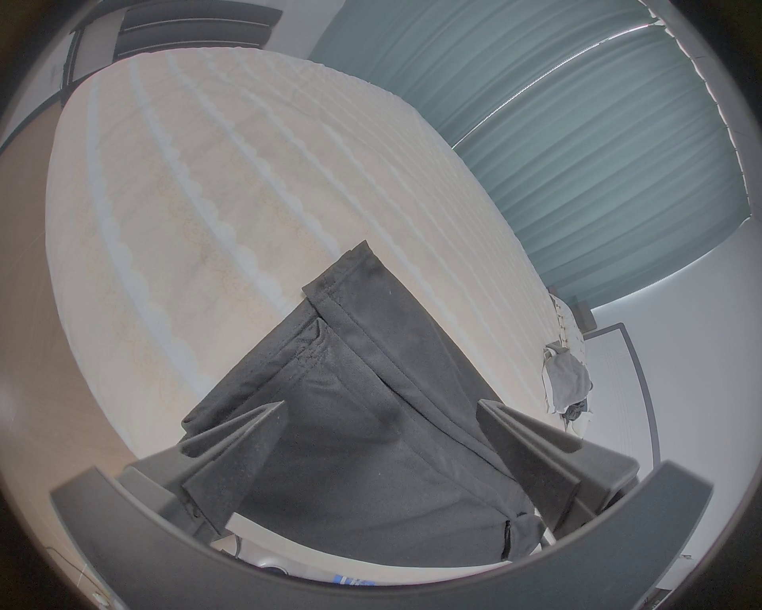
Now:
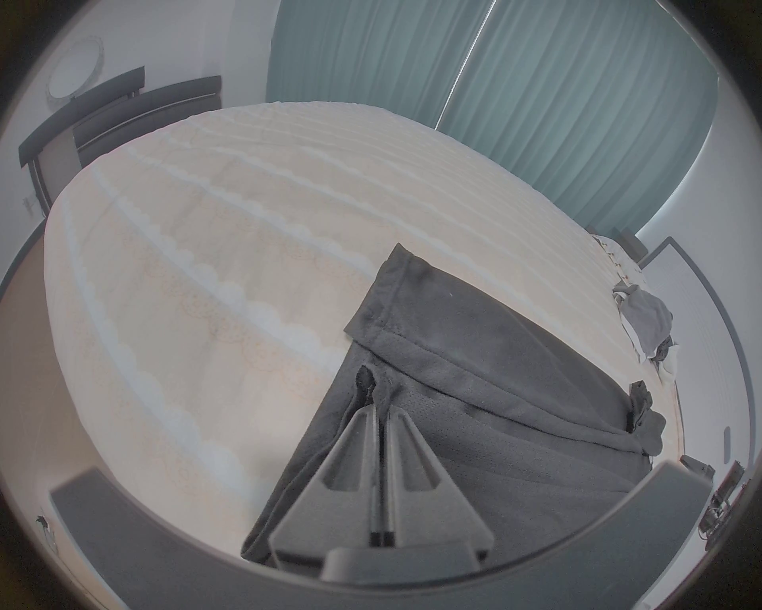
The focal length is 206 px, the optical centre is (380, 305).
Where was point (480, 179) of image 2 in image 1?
[466, 210]
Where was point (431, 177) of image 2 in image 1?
[422, 193]
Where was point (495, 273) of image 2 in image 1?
[435, 290]
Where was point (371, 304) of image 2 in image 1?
[327, 277]
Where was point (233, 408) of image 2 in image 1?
[203, 318]
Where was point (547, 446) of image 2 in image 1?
[427, 431]
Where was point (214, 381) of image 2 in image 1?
[194, 294]
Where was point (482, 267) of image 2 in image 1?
[427, 282]
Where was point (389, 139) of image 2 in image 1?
[402, 144]
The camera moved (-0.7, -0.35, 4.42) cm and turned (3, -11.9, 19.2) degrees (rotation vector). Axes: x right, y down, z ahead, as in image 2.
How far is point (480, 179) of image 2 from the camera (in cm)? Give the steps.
Match in image 1: (466, 210)
Lens distortion: too large to triangulate
Estimated depth ≈ 44.3 cm
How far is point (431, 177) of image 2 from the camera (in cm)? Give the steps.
Match in image 1: (422, 193)
Lens distortion: too large to triangulate
Estimated depth ≈ 32.3 cm
